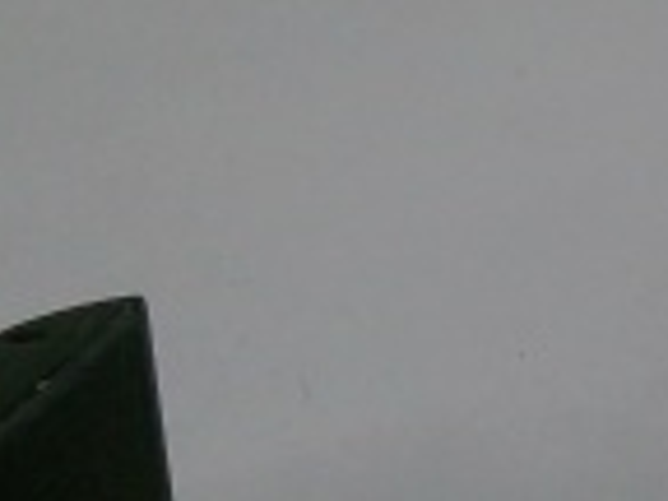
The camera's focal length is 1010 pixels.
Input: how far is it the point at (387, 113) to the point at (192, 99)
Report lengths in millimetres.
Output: 45 mm
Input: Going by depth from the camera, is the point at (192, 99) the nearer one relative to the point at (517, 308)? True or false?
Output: false
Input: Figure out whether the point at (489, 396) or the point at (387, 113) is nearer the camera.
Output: the point at (489, 396)
